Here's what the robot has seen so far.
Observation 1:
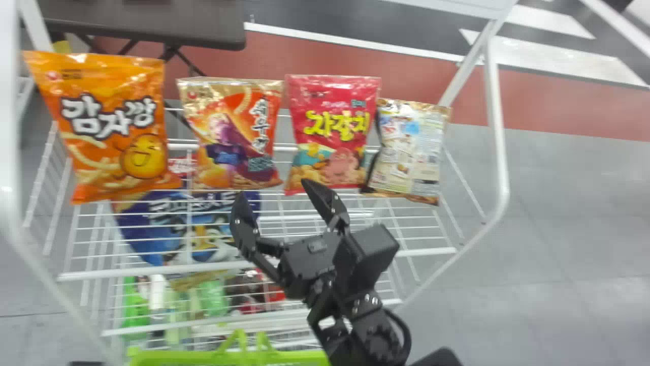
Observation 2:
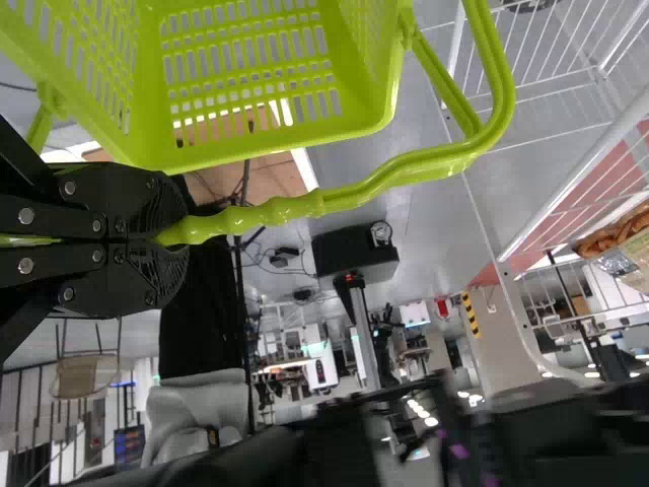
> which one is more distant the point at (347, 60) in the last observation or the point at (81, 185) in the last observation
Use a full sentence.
Between the point at (347, 60) in the last observation and the point at (81, 185) in the last observation, the more distant from the lens is the point at (347, 60) in the last observation.
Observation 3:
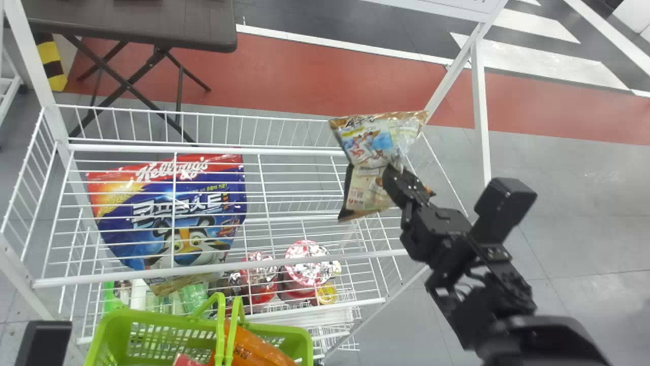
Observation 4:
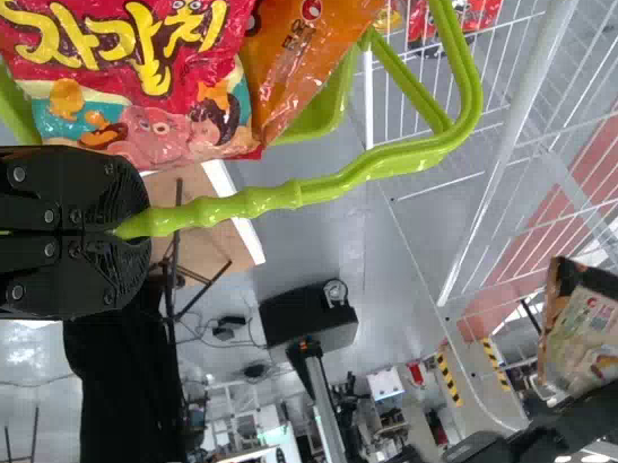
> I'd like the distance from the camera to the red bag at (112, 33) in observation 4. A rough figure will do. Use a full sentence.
Measured from the camera, the red bag at (112, 33) in observation 4 is 0.22 meters away.
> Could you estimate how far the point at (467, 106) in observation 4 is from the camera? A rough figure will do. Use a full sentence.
Seen from the camera, the point at (467, 106) in observation 4 lies at a depth of 0.21 meters.
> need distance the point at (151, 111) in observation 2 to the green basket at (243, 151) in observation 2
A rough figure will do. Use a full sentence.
Measured in 3D, the distance from the point at (151, 111) in observation 2 to the green basket at (243, 151) in observation 2 is 0.09 meters.
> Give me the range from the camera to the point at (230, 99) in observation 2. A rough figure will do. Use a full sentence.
In camera coordinates, the point at (230, 99) in observation 2 has a depth of 0.40 meters.
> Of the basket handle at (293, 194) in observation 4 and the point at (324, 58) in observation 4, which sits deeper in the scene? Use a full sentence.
From the camera's viewpoint, the farther of the basket handle at (293, 194) in observation 4 and the point at (324, 58) in observation 4 is the point at (324, 58) in observation 4.
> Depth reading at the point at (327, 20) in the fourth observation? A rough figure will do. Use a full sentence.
The camera is separated from the point at (327, 20) in the fourth observation by 0.26 meters.
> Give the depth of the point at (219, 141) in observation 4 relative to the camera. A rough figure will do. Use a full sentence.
Judging by eye, the point at (219, 141) in observation 4 is 0.29 meters from the camera.
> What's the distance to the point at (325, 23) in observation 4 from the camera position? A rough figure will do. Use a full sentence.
Relative to the camera, the point at (325, 23) in observation 4 sits at a depth of 0.26 meters.
